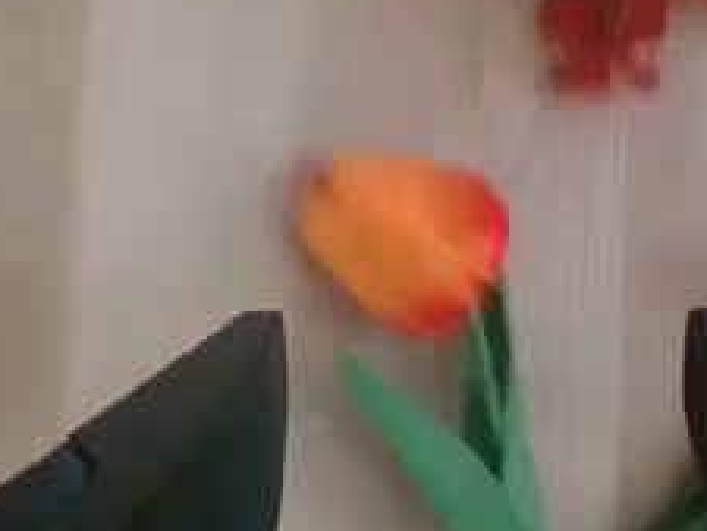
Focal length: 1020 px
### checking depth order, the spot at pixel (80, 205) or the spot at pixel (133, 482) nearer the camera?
That's the spot at pixel (133, 482).

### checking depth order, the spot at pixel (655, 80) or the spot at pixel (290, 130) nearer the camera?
That's the spot at pixel (290, 130).

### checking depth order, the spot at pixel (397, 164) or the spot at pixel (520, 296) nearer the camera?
That's the spot at pixel (397, 164).

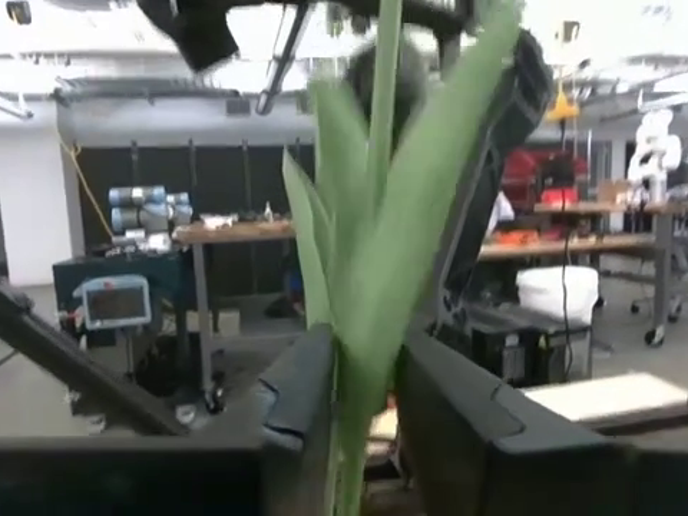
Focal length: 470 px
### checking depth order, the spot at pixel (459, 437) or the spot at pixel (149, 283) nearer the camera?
That's the spot at pixel (459, 437).

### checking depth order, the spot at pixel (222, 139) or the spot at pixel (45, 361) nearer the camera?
That's the spot at pixel (45, 361).

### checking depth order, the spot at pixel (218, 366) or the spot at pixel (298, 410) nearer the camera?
That's the spot at pixel (298, 410).

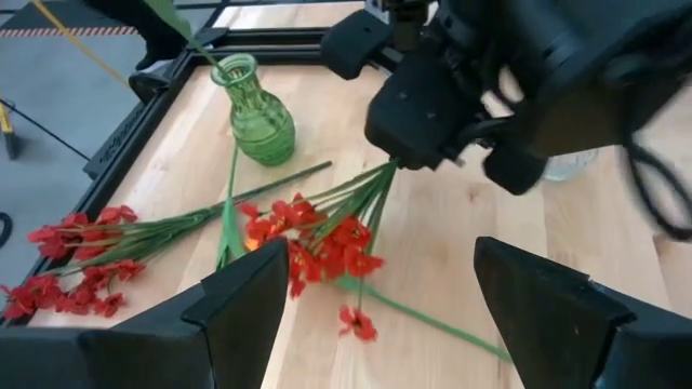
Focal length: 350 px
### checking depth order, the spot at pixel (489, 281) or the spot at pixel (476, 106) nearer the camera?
That's the spot at pixel (489, 281).

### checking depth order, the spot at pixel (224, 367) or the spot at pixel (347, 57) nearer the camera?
That's the spot at pixel (224, 367).

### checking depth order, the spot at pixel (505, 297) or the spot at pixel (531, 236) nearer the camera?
That's the spot at pixel (505, 297).

